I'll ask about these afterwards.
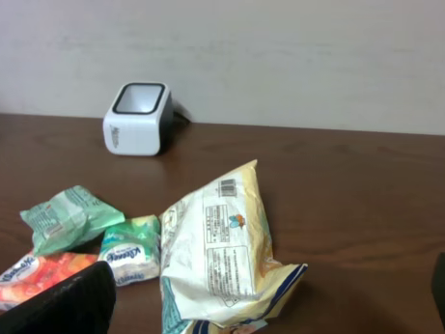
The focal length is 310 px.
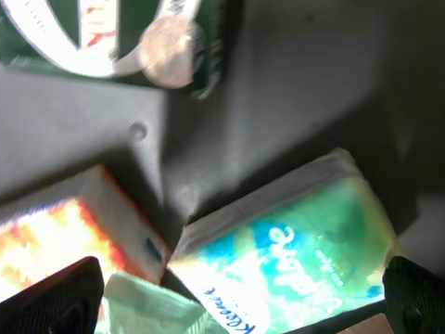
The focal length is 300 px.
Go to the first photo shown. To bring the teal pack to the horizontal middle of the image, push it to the right.
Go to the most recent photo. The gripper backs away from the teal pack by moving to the left.
